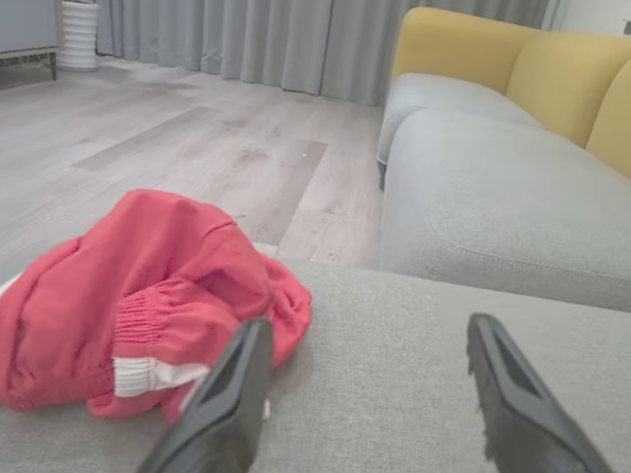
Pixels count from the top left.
Depth comparison between the spot at pixel [246, 121] and the spot at pixel [302, 23]: which is farther?
spot at pixel [302, 23]
how far between the spot at pixel [61, 128] and the spot at pixel [371, 119]
[metres]
1.82
Estimate the camera's range to the spot at pixel [435, 154]. [metres]
1.06
Find the distance between the spot at pixel [61, 128] and the camera. [metres]
2.09
What distance separates the spot at pixel [93, 461] from the camera (metres)?
0.24
Is the spot at pixel [371, 119] nearer to the point the photo was taken from than the spot at pixel [575, 119]?
No
